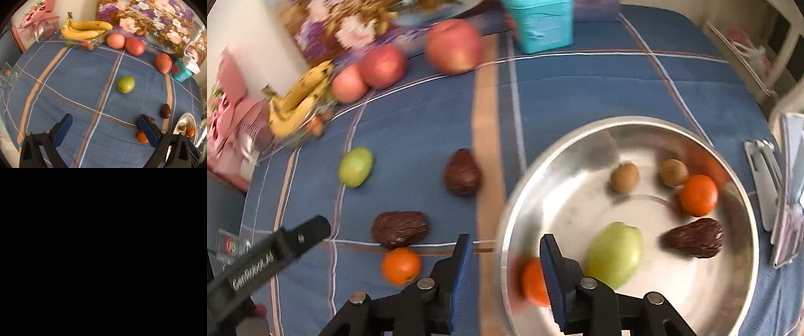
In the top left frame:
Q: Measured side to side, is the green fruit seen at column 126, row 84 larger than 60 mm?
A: nope
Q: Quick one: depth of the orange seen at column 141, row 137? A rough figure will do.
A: about 142 mm
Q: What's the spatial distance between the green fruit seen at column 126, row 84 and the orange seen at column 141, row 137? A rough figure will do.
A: about 131 mm
